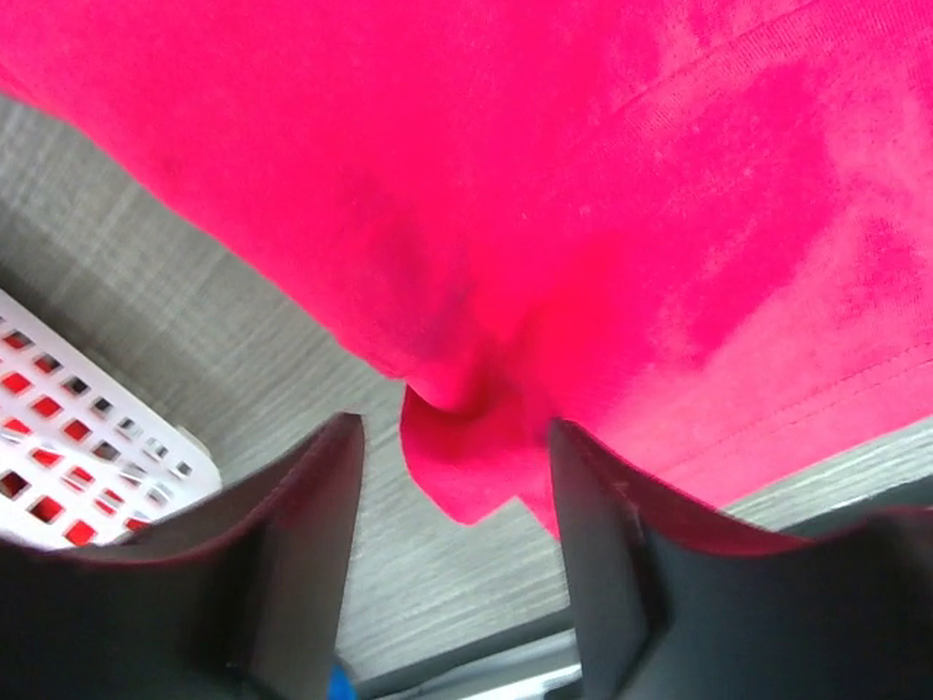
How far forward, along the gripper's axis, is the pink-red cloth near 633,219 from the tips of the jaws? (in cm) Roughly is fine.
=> 4 cm
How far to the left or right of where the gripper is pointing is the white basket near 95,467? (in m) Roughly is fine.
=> left by 0.11 m
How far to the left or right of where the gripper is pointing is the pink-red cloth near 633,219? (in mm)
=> right by 46 mm
